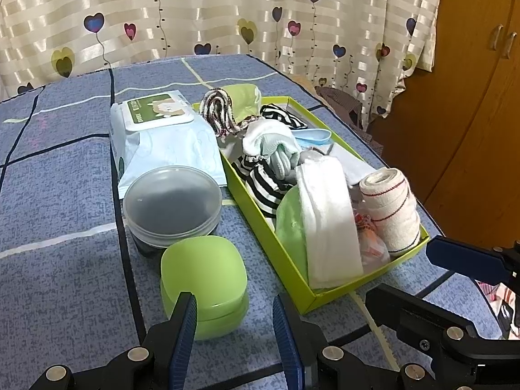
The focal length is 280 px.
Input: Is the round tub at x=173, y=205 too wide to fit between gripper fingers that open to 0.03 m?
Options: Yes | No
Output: Yes
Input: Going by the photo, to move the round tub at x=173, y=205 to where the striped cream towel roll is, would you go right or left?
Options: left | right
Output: right
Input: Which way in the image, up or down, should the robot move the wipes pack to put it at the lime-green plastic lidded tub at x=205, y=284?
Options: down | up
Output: down
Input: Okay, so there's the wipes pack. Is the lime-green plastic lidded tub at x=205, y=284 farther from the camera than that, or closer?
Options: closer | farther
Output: closer
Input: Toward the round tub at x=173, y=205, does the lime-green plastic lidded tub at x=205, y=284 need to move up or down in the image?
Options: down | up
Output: up
